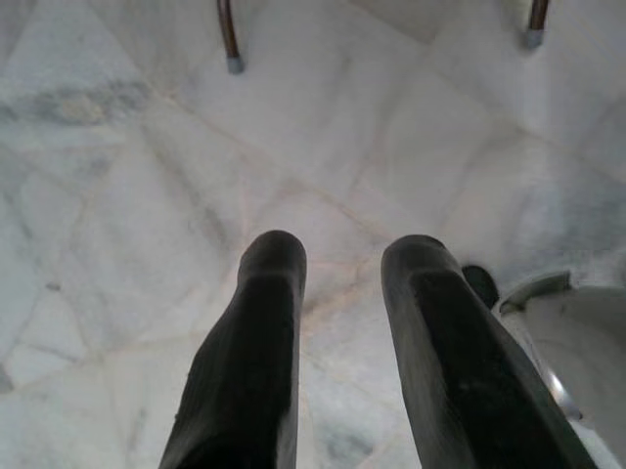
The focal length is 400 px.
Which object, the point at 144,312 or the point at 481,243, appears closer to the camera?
the point at 481,243

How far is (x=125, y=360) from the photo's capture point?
687 millimetres

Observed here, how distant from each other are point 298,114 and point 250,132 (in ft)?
0.27

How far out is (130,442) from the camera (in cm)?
69.1

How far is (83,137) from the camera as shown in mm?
697

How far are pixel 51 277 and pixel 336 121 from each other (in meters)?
0.58

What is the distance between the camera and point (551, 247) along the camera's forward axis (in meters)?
0.56

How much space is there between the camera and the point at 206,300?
0.65m

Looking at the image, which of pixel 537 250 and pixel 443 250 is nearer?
pixel 443 250

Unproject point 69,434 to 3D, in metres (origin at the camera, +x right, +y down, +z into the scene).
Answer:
(-0.447, 0.370, 0.718)

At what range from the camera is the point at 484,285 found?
56.6 cm

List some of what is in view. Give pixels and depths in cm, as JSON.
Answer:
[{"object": "marble floor", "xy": [117, 195], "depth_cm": 68.5}]

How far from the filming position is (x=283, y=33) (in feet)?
2.02

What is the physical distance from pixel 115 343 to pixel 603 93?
0.85m

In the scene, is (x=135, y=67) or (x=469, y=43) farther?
(x=135, y=67)

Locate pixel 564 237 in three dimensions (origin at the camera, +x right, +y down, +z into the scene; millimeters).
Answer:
(347, 9, 552)

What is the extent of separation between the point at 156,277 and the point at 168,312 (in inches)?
2.49

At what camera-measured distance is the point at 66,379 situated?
2.346 ft
